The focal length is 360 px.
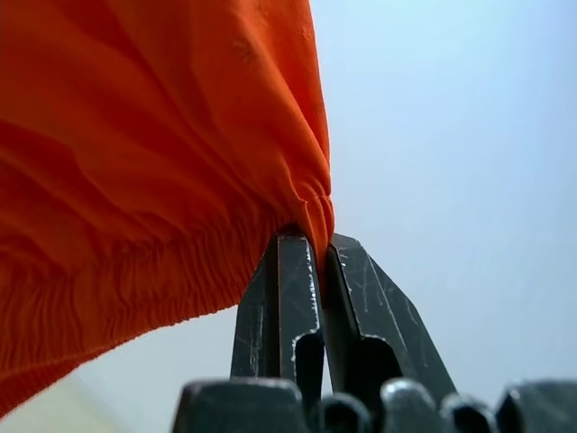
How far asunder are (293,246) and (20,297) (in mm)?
109

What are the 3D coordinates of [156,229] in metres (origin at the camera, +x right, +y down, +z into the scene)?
(-0.041, 0.004, 0.114)

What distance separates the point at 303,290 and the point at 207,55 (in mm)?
60

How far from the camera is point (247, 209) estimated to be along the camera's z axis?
3.94 inches

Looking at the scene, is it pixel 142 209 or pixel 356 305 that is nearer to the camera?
pixel 356 305

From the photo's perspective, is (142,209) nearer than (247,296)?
No

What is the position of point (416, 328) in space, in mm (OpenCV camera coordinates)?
(23, 20, 63)

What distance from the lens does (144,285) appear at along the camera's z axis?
11.7 cm

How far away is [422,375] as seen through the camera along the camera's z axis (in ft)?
0.187

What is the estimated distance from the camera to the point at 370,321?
0.206 ft

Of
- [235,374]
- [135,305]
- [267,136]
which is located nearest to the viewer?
[235,374]

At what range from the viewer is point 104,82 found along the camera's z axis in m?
0.101

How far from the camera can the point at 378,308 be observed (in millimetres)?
65

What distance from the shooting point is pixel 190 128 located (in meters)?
0.096

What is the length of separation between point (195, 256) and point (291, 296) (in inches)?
2.15

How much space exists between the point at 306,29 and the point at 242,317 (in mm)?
70

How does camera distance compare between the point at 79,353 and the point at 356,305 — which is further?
the point at 79,353

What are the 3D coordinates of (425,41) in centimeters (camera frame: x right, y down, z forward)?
(23.4, -28.9, 58.8)

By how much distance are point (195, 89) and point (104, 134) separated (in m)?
0.035

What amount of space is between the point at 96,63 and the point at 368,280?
9.4 cm

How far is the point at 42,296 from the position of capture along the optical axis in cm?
12.4

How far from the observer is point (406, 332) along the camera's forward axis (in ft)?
0.204

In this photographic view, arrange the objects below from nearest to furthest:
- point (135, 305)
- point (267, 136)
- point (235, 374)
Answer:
point (235, 374) → point (267, 136) → point (135, 305)
